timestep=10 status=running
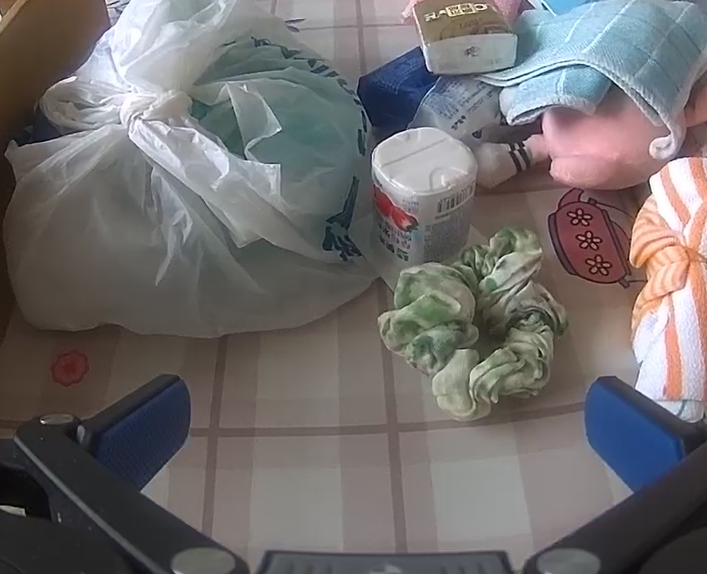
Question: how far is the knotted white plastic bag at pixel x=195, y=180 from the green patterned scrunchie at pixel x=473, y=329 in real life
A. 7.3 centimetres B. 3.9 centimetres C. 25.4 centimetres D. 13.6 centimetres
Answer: D. 13.6 centimetres

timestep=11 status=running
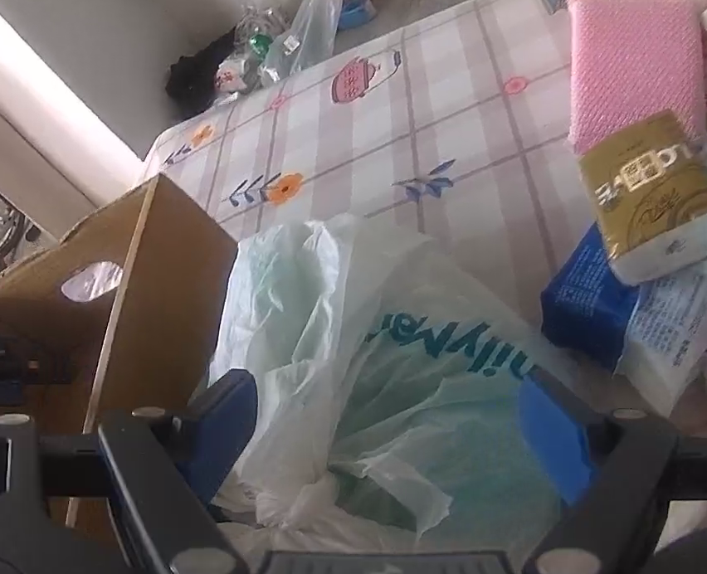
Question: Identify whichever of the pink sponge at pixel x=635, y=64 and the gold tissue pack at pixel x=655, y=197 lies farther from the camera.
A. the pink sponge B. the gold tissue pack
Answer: A. the pink sponge

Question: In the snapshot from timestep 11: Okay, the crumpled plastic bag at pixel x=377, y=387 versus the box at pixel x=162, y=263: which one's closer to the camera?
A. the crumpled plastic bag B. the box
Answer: A. the crumpled plastic bag

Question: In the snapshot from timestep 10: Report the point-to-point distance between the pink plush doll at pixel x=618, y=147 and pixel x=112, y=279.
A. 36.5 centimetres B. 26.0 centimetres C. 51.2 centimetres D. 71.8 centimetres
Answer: B. 26.0 centimetres

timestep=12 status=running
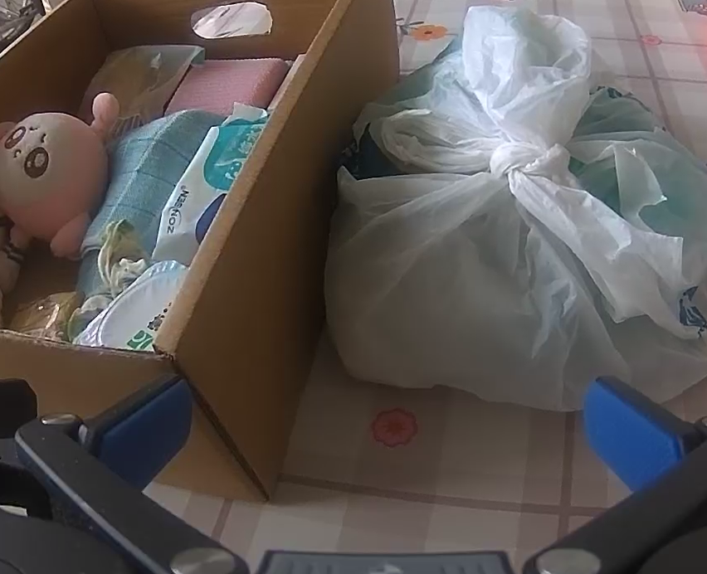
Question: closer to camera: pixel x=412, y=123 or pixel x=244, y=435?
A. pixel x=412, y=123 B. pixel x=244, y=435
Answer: B. pixel x=244, y=435

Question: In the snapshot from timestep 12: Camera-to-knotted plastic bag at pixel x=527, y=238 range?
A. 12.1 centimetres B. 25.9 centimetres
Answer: B. 25.9 centimetres

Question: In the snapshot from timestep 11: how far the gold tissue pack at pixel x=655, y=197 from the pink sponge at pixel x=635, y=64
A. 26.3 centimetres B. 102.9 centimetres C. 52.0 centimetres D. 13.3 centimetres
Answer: D. 13.3 centimetres

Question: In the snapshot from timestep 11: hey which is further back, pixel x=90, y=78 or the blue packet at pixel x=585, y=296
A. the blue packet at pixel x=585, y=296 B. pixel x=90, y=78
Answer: B. pixel x=90, y=78

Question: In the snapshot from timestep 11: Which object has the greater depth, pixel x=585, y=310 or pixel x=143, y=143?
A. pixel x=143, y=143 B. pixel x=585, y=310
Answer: A. pixel x=143, y=143

